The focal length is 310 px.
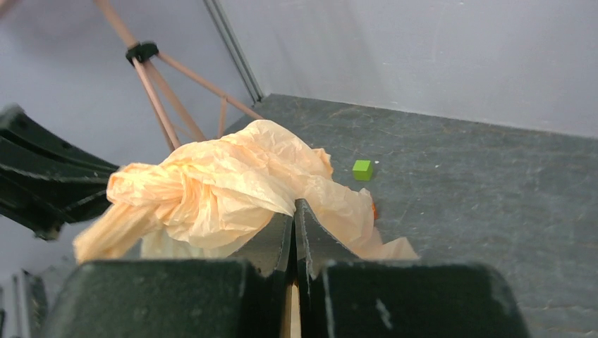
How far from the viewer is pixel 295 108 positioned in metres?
0.781

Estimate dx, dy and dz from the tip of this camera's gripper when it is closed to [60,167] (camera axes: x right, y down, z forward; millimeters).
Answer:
(-197, -20, 104)

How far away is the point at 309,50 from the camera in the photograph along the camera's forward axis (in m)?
0.688

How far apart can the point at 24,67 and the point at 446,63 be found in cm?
77.8

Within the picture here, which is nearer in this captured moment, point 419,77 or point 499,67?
point 499,67

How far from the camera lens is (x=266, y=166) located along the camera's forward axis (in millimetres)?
153

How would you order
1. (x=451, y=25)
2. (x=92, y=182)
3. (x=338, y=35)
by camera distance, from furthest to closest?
(x=338, y=35) > (x=451, y=25) > (x=92, y=182)

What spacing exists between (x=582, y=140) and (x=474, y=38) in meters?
0.205

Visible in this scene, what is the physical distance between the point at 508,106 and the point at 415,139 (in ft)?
0.473

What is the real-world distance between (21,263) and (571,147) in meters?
1.047

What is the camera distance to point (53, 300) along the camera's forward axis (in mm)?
563

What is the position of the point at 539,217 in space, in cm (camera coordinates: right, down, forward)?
(29.1, 5.7, 36.2)

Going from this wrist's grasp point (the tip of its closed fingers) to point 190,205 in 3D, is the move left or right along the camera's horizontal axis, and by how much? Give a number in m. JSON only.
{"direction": "left", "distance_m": 0.057}

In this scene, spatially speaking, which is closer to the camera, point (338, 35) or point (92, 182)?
point (92, 182)

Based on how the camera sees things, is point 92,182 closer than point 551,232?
Yes

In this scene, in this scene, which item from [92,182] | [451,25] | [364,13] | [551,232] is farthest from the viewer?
[364,13]

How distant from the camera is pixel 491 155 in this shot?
45.6 cm

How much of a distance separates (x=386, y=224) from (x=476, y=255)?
0.116 meters

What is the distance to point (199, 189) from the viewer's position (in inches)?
6.46

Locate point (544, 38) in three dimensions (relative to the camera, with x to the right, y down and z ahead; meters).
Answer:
(0.316, -0.169, 0.387)

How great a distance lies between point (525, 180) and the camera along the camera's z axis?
40.5 centimetres

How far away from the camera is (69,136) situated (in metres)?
0.664

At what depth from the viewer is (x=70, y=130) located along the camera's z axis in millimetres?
664

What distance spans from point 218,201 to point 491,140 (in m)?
0.475

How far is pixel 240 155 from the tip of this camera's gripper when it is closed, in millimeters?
37

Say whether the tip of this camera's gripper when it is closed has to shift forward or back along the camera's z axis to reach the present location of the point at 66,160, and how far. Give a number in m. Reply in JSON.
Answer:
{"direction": "forward", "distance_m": 0.113}

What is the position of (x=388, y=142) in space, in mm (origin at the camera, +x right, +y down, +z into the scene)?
(167, -51, 558)
